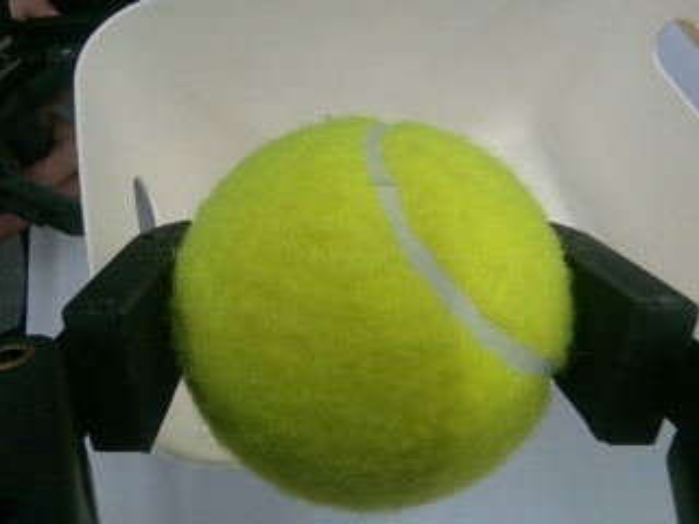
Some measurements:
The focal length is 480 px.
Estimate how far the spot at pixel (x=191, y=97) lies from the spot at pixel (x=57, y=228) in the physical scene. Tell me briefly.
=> Straight line: 8.9 cm.
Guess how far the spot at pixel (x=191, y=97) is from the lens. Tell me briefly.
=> Close to 22.7 cm.
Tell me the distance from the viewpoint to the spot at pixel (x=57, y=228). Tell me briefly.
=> About 21.5 cm from the camera.
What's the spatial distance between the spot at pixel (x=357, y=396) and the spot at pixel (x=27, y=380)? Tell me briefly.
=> Approximately 4.4 cm.
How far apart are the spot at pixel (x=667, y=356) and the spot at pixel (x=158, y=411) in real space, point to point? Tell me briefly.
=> Estimated: 8.1 cm.
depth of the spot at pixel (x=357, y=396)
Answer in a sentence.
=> I'd say 6.4 cm.
